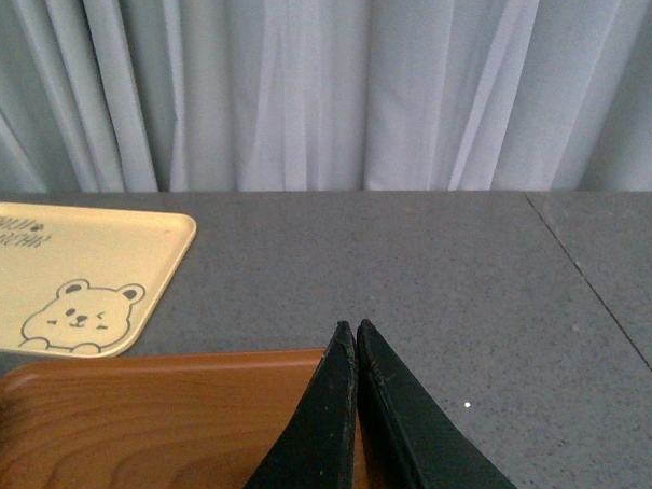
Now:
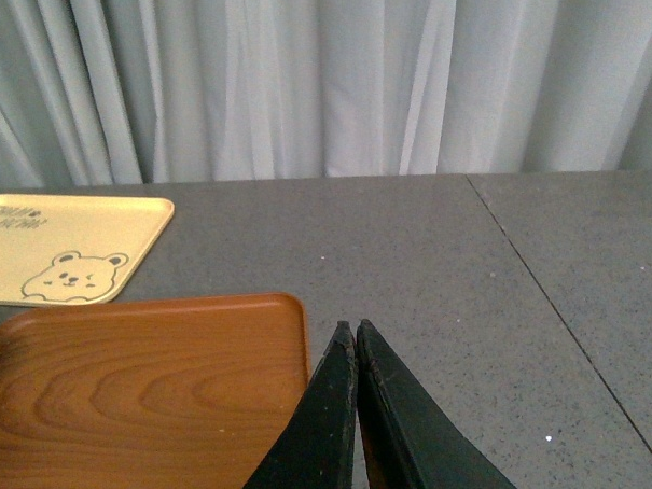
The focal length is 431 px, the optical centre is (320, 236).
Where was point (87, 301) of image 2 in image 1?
[99, 349]
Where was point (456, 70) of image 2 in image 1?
[527, 76]
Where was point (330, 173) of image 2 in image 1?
[370, 187]
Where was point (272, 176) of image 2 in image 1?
[304, 187]
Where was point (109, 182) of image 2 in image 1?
[120, 189]
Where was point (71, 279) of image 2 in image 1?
[79, 318]
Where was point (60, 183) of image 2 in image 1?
[65, 187]
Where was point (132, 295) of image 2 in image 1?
[150, 342]
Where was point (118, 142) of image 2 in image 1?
[131, 147]
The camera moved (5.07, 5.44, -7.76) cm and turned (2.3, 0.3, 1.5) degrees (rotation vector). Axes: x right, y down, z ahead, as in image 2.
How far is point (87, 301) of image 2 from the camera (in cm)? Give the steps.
Same point in image 1: (99, 349)
Lens distortion: small
Corrected for the turn = (99, 349) rotated by (-2.3, -0.3, -1.5) degrees = (97, 374)
Parallax in y = 374 − 301 = 73 px
Pixels from centre = 374 − 236 = 138 px
Depth = (focal length × move down − pixels from centre × move ahead) / parallax = (431 × 5.44 − 138 × (-7.76)) / 73 = (2344.64 − (-1070.88)) / 73 = 3415.52 / 73 = 46.8 cm
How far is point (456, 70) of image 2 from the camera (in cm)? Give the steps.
Same point in image 1: (527, 76)
Lens distortion: small
Corrected for the turn = (527, 76) rotated by (-2.3, -0.3, -1.5) degrees = (517, 91)
Parallax in x = 517 − 456 = 61 px
Pixels from centre = 517 − 320 = 197 px
Depth = (focal length × move right − pixels from centre × move ahead) / parallax = (431 × 5.07 − 197 × (-7.76)) / 61 = (2185.17 − (-1528.72)) / 61 = 3713.89 / 61 = 60.9 cm
